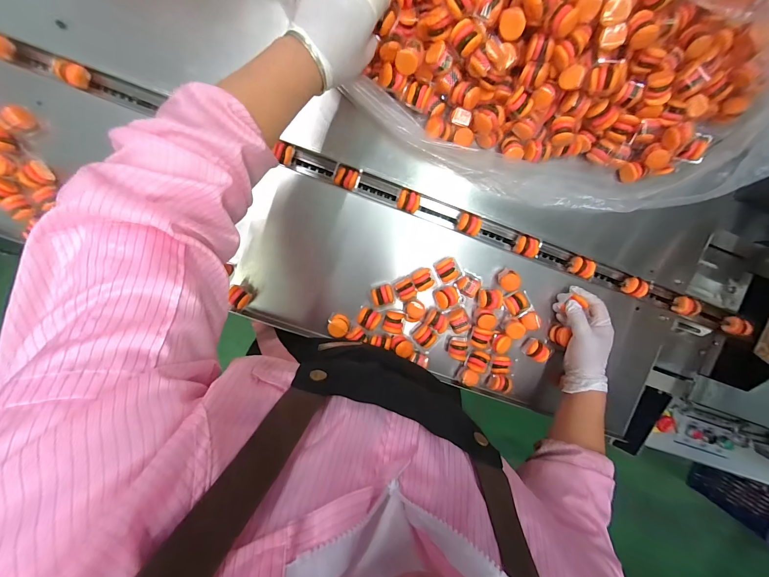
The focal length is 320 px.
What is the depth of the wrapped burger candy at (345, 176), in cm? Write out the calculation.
Edge pixels: (334, 173), (358, 181)
True size ≈ 4.0 cm
Size in pixels = √((358 − 334)² + (181 − 173)²) = 25 px
Depth = focal length × true size ÷ size in pixels = 320 × 4.0 ÷ 25 = 51.2 cm
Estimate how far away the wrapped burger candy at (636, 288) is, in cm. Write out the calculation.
Edge pixels: (622, 282), (648, 292)
True size ≈ 4.8 cm
Size in pixels = √((648 − 622)² + (292 − 282)²) = 28 px
Depth = focal length × true size ÷ size in pixels = 320 × 4.8 ÷ 28 = 54.9 cm
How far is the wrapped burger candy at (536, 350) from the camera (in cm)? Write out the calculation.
Edge pixels: (525, 341), (549, 357)
True size ≈ 4.8 cm
Size in pixels = √((549 − 525)² + (357 − 341)²) = 29 px
Depth = focal length × true size ÷ size in pixels = 320 × 4.8 ÷ 29 = 53.0 cm
